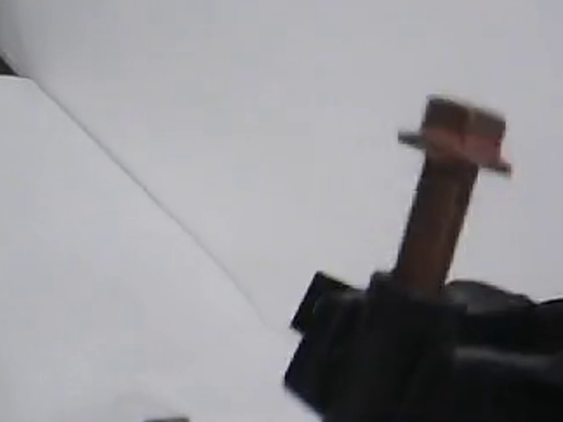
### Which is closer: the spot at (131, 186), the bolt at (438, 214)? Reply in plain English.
Of the spot at (131, 186) and the bolt at (438, 214), the one in front from the camera's view is the bolt at (438, 214).

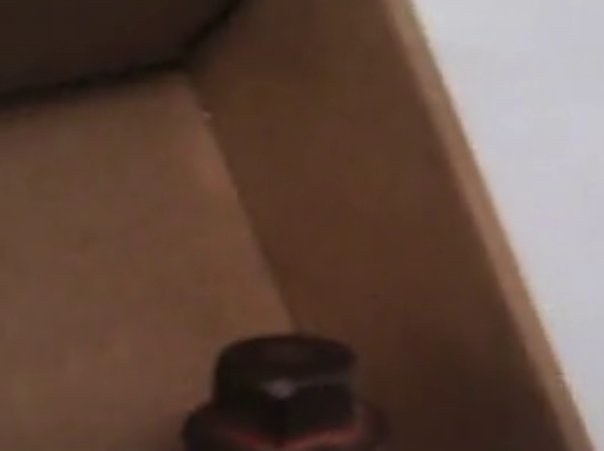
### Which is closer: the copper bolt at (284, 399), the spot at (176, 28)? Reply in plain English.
Of the copper bolt at (284, 399) and the spot at (176, 28), the one in front from the camera's view is the copper bolt at (284, 399).

